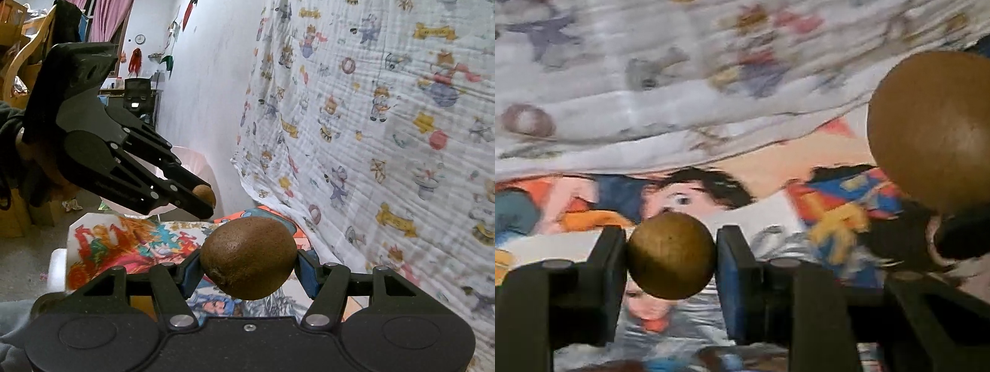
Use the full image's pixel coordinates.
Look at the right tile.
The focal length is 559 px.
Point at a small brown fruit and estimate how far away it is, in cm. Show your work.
Pixel: (670, 255)
Edges: (654, 216), (688, 297)
Apparent size = √((688 − 654)² + (297 − 216)²) = 88 px
Actual size ≈ 2.5 cm
Depth = focal length × actual size / apparent size = 559 × 2.5 / 88 = 15.9 cm
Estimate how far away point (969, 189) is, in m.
0.146
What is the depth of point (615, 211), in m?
0.397
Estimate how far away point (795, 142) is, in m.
0.449
